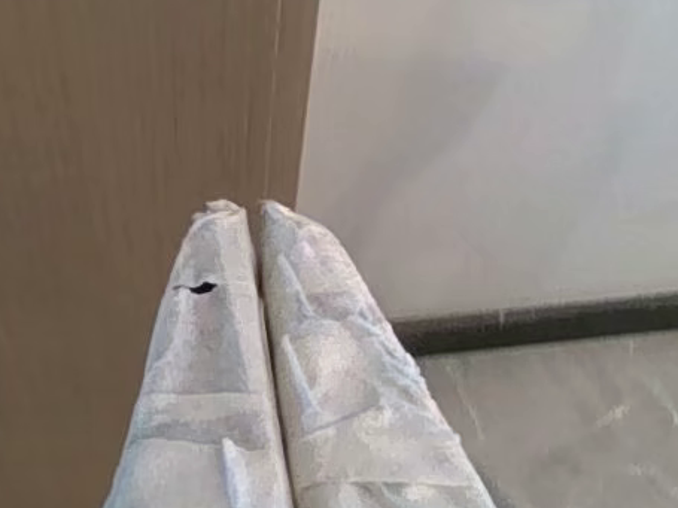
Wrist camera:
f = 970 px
**Compute the norm of the vector from the point at <537, 88> to the point at <61, 307>.
Options: 33 centimetres | 58 centimetres**
33 centimetres

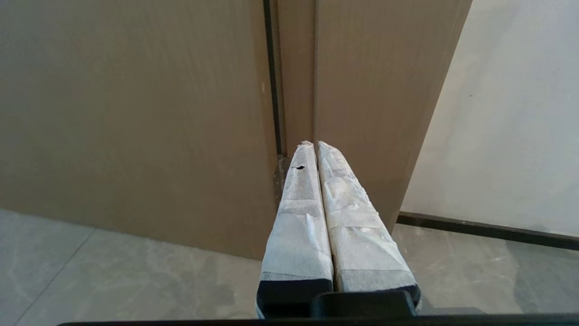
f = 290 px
**Compute the norm of the vector from the point at <528, 171> to the floor tiles seen at <113, 272>.
Options: 235 centimetres | 160 centimetres | 74 centimetres | 109 centimetres**
109 centimetres

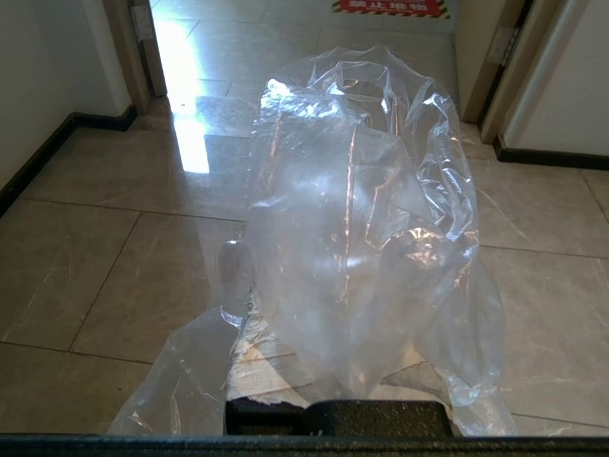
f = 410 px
**Compute the norm of the vector from the point at <245, 51> to the point at <101, 239>.
Options: 116 centimetres | 67 centimetres**
116 centimetres

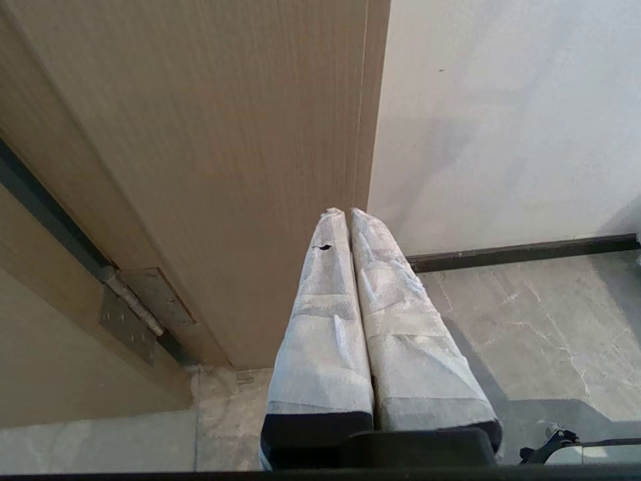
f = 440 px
**Compute the norm of the vector from the point at <486, 337> to the brushed-metal hinge seen at <139, 314>.
Options: 404 centimetres | 56 centimetres | 209 centimetres | 108 centimetres**
56 centimetres

